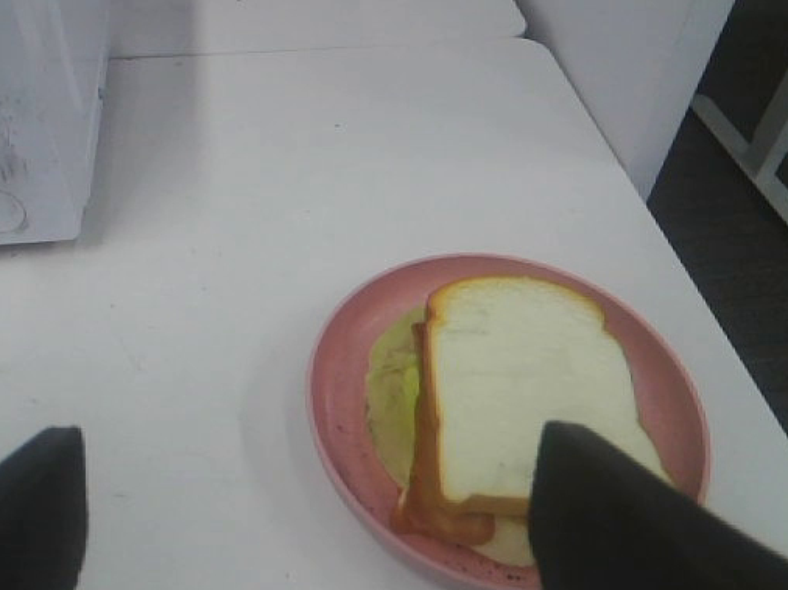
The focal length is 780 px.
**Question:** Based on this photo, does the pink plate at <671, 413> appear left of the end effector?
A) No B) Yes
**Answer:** A) No

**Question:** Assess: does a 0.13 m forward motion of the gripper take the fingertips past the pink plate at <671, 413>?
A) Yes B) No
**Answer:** B) No

